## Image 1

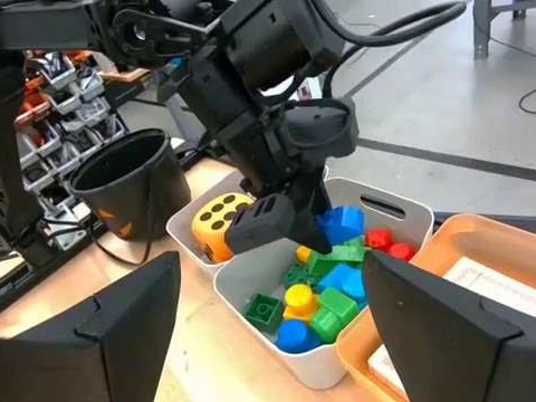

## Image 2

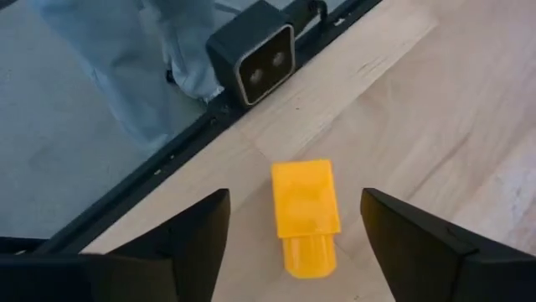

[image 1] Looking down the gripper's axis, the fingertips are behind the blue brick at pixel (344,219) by 21.9 cm.
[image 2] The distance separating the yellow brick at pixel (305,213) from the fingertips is 2.7 cm.
